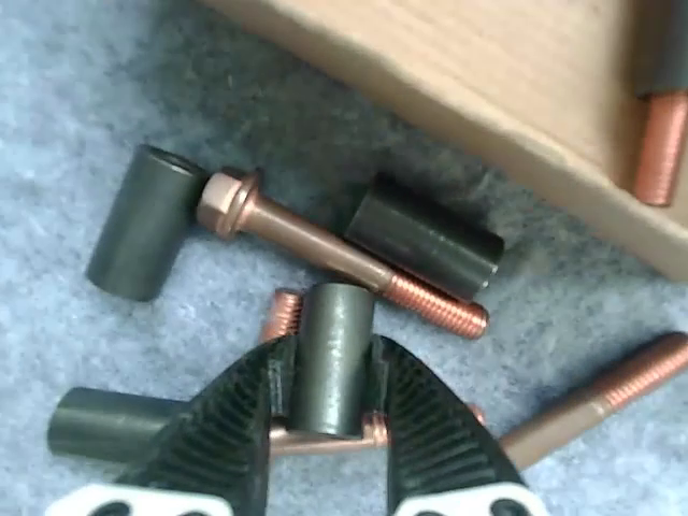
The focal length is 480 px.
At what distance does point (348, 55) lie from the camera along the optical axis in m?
0.07

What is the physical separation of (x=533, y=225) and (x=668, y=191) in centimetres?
2.9

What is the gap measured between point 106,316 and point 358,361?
7.0 cm

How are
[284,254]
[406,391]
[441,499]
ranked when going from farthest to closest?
[284,254] → [406,391] → [441,499]

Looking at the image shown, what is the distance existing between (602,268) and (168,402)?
11.7cm

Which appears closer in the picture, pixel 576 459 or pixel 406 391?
pixel 406 391

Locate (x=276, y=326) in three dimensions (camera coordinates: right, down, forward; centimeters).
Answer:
(-2.0, 1.7, 12.2)

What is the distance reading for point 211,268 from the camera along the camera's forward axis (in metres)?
0.13

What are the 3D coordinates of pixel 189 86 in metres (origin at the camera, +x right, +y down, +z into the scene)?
(-0.040, -0.042, 0.118)

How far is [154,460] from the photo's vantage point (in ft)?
0.26

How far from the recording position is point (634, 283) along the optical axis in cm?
12.3

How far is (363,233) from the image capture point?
109 millimetres

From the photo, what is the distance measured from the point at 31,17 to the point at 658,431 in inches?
7.53

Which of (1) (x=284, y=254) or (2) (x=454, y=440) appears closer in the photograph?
(2) (x=454, y=440)

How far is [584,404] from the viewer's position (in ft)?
0.40

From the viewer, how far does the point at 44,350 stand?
13.2 cm

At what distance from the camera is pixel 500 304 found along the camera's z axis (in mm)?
125

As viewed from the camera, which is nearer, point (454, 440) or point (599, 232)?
point (454, 440)

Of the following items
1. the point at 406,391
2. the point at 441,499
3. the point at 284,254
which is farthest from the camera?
the point at 284,254

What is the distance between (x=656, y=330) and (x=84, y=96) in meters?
0.15

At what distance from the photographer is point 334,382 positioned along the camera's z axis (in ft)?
0.36

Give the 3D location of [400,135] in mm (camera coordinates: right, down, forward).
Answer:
(11, -30, 118)
